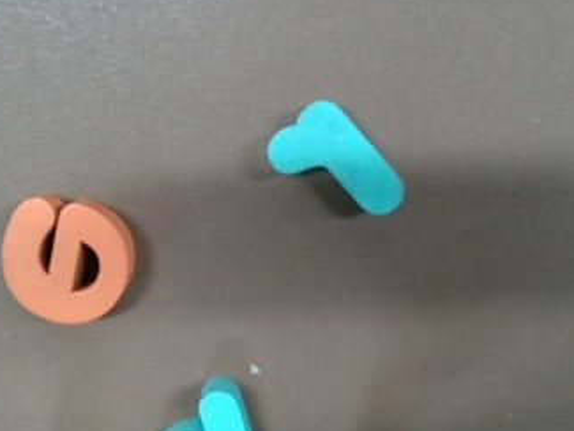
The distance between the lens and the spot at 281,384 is 14.7 cm.
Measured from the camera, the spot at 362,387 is 14.7 cm away.
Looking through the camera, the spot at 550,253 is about 14.2 cm away.
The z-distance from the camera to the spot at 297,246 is 14.2 cm.
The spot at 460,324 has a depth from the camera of 14.5 cm.
